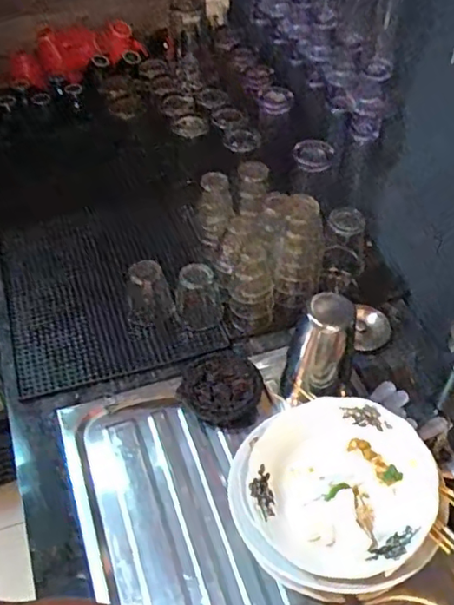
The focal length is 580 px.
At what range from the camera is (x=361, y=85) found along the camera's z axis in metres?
0.82

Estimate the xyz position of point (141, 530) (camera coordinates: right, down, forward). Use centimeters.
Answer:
(-9.9, 26.5, 65.6)

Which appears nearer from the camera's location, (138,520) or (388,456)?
(388,456)

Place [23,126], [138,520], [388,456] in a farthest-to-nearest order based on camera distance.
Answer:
[23,126], [138,520], [388,456]

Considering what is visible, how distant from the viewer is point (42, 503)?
0.68 metres

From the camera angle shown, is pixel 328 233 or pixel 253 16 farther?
pixel 253 16

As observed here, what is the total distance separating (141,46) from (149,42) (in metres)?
0.04

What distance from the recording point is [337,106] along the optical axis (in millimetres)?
885

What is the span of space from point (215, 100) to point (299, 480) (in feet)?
2.25

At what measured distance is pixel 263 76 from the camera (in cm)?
103.6

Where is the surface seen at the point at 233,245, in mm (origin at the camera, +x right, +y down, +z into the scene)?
(11, -80, 834)

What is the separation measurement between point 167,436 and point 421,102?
0.57 m

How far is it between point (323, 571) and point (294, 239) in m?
0.41

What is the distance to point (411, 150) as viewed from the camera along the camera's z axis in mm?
869

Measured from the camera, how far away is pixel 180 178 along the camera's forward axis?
1.08 m

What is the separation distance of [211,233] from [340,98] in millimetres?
278

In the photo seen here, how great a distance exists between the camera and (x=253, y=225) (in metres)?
0.85

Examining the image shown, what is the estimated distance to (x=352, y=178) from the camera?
922mm

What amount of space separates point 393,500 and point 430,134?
534 millimetres

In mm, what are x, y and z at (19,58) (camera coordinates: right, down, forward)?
(-413, -484, 1199)

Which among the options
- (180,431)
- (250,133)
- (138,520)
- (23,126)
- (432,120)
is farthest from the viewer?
(23,126)

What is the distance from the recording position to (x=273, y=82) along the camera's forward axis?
39.10 inches

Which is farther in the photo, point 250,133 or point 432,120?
point 250,133
